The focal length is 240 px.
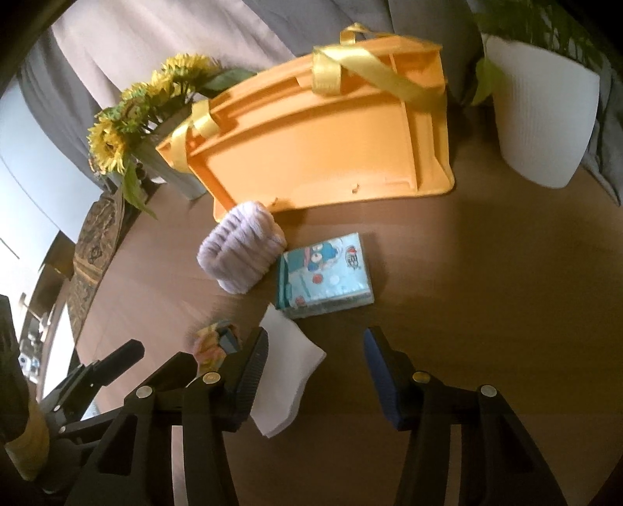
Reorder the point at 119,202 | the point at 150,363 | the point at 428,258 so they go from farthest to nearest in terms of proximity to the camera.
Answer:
the point at 119,202 → the point at 150,363 → the point at 428,258

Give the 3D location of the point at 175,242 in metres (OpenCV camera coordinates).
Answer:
(-0.228, -0.041, 0.342)

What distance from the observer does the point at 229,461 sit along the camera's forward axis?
13.4 centimetres

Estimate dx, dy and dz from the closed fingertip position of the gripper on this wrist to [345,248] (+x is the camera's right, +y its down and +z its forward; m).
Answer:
(0.021, -0.051, 0.045)

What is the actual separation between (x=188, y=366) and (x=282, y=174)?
0.190 m

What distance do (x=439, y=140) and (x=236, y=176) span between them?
20.5 cm

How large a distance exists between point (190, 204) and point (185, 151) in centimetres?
23.7

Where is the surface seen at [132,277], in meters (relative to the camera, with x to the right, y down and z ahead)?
(-0.344, 0.019, 0.355)

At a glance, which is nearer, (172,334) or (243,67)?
(172,334)

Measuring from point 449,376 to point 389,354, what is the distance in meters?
0.075

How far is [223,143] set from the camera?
0.636ft

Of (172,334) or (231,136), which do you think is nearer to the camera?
(231,136)

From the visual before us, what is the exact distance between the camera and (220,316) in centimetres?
21.8

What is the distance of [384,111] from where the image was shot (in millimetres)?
148

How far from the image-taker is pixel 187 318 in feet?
0.773

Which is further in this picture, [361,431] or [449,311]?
[449,311]

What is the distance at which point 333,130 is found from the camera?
0.172 meters

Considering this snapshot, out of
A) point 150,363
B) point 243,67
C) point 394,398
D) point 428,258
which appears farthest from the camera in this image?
point 243,67

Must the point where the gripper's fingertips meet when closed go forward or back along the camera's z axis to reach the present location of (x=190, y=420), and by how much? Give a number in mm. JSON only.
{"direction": "back", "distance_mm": 75}

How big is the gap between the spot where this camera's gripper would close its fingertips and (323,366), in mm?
44

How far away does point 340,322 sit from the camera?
0.172 m

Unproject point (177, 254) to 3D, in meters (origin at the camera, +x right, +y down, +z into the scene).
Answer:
(-0.206, -0.019, 0.318)

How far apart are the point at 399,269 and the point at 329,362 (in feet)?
0.285

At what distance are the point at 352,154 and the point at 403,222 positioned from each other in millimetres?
75

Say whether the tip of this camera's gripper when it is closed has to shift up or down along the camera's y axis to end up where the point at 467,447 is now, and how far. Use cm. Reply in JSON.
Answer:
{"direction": "down", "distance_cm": 2.2}

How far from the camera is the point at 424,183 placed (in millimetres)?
193

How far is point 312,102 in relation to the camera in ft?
0.478
